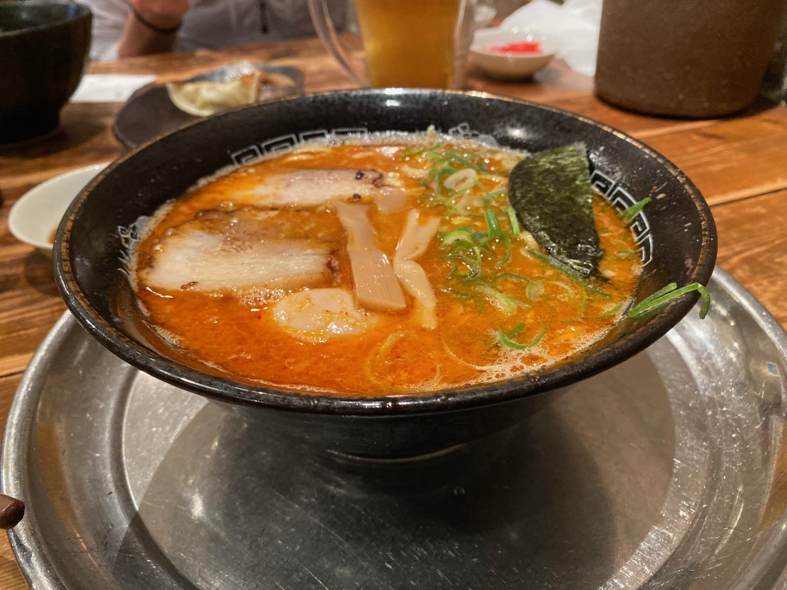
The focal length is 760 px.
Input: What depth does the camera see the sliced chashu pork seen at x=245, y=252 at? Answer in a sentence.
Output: Measured from the camera, the sliced chashu pork seen at x=245, y=252 is 27.2 cm away.
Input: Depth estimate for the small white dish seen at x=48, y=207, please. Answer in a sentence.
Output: From the viewpoint of this photo, the small white dish seen at x=48, y=207 is 36.8 cm away.
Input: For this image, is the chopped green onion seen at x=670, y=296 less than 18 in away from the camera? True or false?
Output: true
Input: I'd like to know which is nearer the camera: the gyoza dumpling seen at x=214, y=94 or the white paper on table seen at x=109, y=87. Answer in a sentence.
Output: In this photo, of the gyoza dumpling seen at x=214, y=94 and the white paper on table seen at x=109, y=87, the one closer to the camera is the gyoza dumpling.
